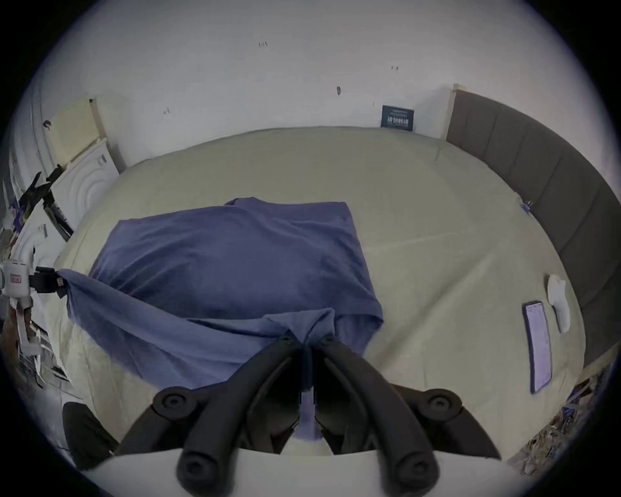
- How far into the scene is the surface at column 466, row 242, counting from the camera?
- About 24.4 centimetres
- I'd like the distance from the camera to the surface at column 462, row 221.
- About 27.6 centimetres
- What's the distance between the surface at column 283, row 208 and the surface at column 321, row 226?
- About 7.2 centimetres
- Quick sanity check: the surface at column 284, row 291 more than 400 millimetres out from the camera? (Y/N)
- N
